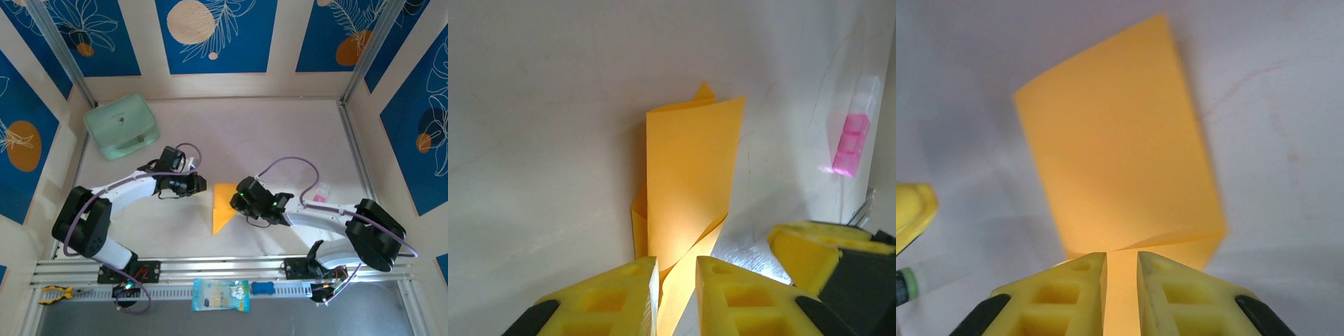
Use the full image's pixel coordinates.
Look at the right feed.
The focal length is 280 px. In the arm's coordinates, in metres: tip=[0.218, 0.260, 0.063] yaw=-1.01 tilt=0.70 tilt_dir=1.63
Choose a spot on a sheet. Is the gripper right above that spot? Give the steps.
Sheet: at (1120, 154)
Spot straight below the gripper: (1182, 225)
Offset right in the picture ≈ -0.034 m
Offset up in the picture ≈ 0.033 m
Picture right, in the arm's axes = (cos(yaw), sin(yaw)) = (cos(-1.01), sin(-1.01)) = (0.532, -0.847)
Picture up, in the arm's axes = (-sin(yaw), cos(yaw)) = (0.847, 0.532)
Move = offset right × picture right + offset up × picture up = -0.034 × (0.532, -0.847) + 0.033 × (0.847, 0.532) = (0.010, 0.046) m
Target = tip + move = (0.218, 0.260) + (0.010, 0.046) = (0.228, 0.306) m
Distance to move = √(0.010² + 0.046²) = 0.047 m
Lined up (within 0.02 m)? 0.047 ≥ 0.02, so no
